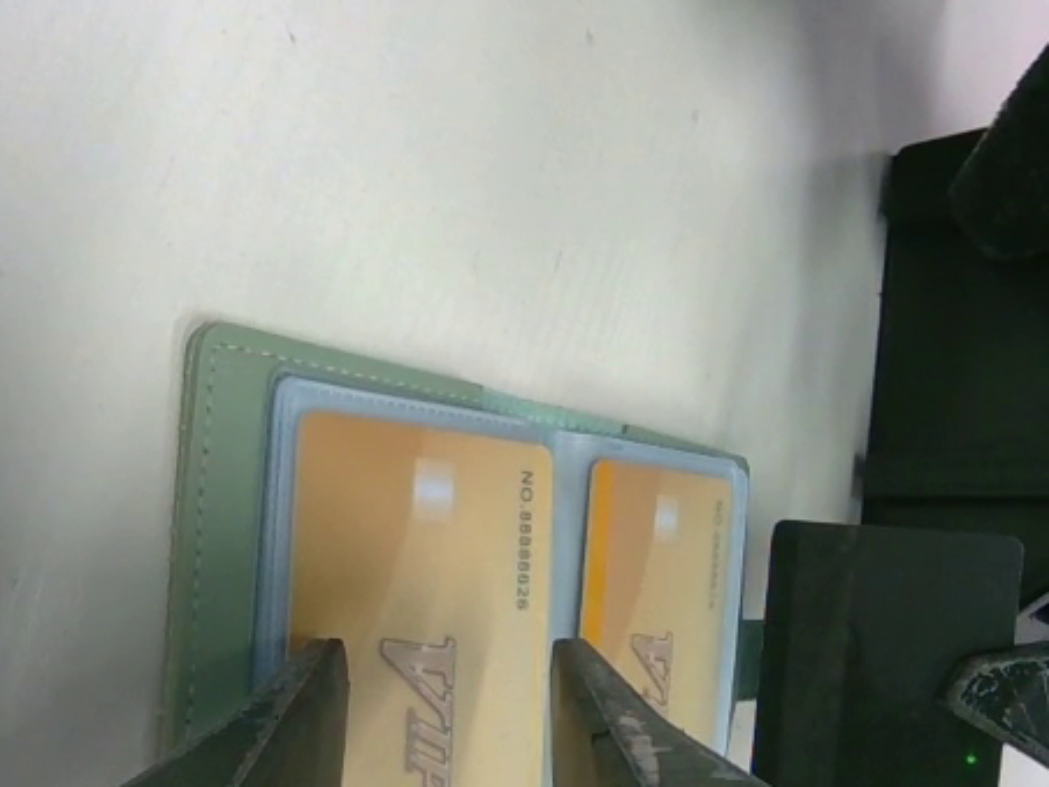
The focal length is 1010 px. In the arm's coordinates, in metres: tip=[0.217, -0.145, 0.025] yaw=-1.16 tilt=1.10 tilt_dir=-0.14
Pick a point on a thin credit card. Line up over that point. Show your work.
Thin credit card: pixel (423, 497)
Where the gripper would land: (380, 654)
Gap right in the picture ≈ 0.011 m
Gap up in the picture ≈ 0.025 m
Picture right, in the arm's axes = (cos(yaw), sin(yaw)) = (cos(-1.16), sin(-1.16)) = (0.399, -0.917)
Picture up, in the arm's axes = (-sin(yaw), cos(yaw)) = (0.917, 0.399)
Move = gap right · picture right + gap up · picture up = 0.011 · (0.399, -0.917) + 0.025 · (0.917, 0.399) = (0.027, 0.000) m
New position = tip + move = (0.217, -0.145) + (0.027, 0.000) = (0.244, -0.145) m
Length of the move = √(0.027² + 0.000²) = 0.027 m
Lined up already (within 0.02 m)? 0.027 ≥ 0.02, so no
